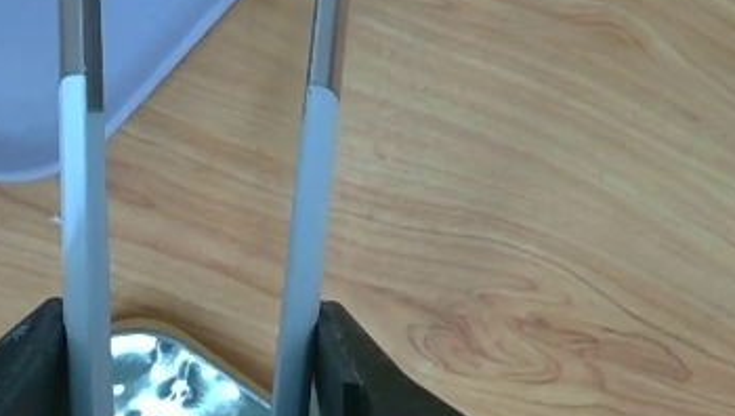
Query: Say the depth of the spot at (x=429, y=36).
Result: 22.9 cm
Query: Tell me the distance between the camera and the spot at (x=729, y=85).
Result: 24.4 cm
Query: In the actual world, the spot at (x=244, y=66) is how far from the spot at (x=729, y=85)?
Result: 12.3 cm
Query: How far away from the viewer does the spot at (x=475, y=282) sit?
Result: 25.5 cm
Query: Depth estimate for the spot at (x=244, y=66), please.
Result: 22.5 cm
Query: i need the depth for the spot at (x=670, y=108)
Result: 24.4 cm
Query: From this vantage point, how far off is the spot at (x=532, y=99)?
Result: 23.9 cm
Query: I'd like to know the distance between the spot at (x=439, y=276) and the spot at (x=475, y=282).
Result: 1.0 cm
